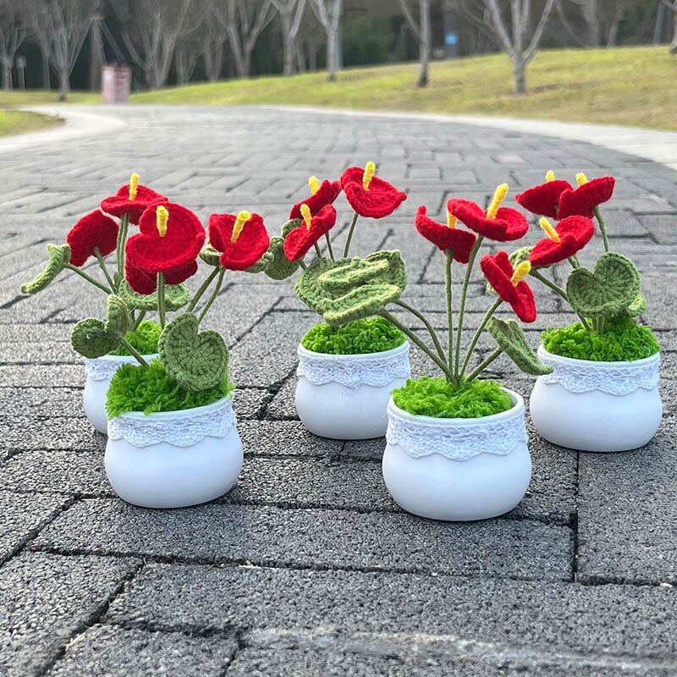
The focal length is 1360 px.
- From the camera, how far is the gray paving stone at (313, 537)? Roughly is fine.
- It's 577 millimetres away.
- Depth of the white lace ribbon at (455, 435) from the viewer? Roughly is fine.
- I'd say 574 millimetres.
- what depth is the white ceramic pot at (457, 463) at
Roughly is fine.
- Maybe 576 millimetres.
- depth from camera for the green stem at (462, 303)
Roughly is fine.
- I'd say 598 millimetres.
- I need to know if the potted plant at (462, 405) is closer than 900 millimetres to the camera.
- yes
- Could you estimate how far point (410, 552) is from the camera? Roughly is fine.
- About 564 millimetres.
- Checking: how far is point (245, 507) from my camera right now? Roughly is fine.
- Maybe 607 millimetres.
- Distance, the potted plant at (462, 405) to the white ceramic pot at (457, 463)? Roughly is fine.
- Roughly 25 millimetres in a straight line.
